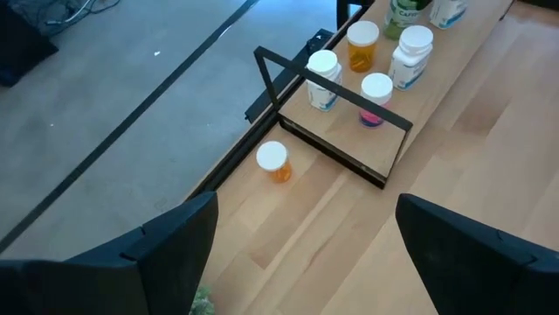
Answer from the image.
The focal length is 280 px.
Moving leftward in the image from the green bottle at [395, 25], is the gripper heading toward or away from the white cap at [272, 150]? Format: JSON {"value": "toward"}
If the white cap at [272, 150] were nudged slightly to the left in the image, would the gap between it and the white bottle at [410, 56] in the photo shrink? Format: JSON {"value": "no"}
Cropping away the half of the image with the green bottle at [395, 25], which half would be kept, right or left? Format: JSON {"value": "left"}
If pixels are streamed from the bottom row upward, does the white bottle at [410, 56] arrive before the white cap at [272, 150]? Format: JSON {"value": "no"}
